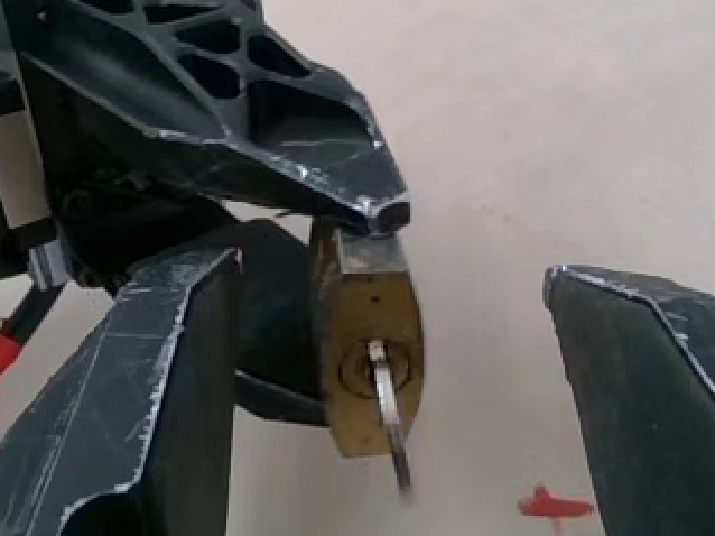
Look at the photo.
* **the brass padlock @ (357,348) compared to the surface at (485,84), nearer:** the brass padlock @ (357,348)
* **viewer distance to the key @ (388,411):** 11.1 centimeters
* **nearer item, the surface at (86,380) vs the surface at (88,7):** the surface at (86,380)
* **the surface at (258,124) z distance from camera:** 11.9 centimeters
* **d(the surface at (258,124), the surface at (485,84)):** 18.6 centimeters
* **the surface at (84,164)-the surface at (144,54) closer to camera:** the surface at (144,54)
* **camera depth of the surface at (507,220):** 24.9 centimeters
